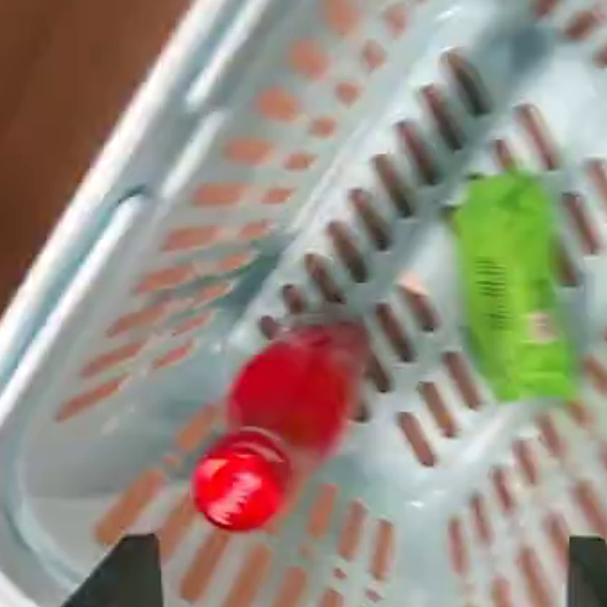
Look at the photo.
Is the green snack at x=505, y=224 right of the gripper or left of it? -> right
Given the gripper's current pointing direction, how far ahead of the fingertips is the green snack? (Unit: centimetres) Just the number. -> 17.9
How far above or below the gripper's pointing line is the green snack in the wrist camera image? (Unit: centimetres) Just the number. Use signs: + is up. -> +7.0
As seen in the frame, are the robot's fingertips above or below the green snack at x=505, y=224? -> below
